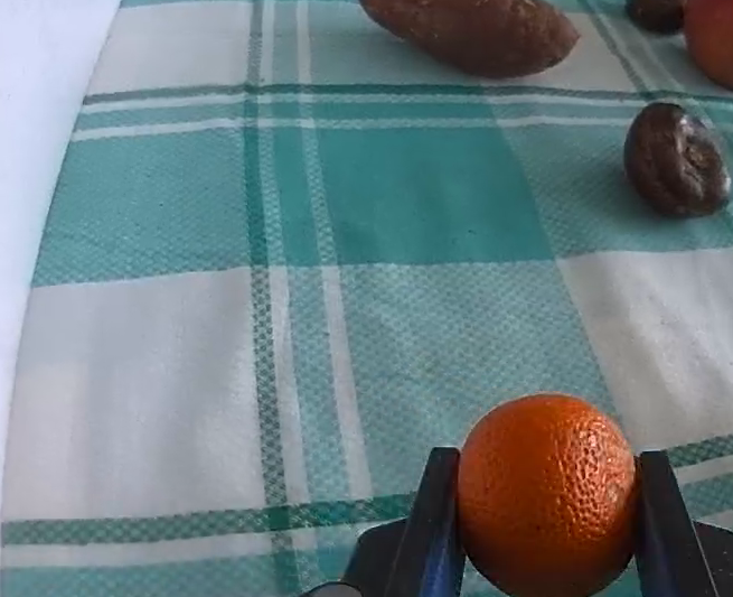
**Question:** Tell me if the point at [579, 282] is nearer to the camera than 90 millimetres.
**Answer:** No.

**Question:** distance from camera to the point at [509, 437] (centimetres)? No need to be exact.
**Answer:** 10

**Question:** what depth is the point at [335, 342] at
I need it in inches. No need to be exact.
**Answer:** 8

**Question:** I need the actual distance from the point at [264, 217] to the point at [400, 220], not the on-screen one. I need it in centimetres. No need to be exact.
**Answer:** 5

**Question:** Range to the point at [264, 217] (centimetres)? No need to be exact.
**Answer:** 23

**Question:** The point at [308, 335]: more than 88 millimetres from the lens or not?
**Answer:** Yes.

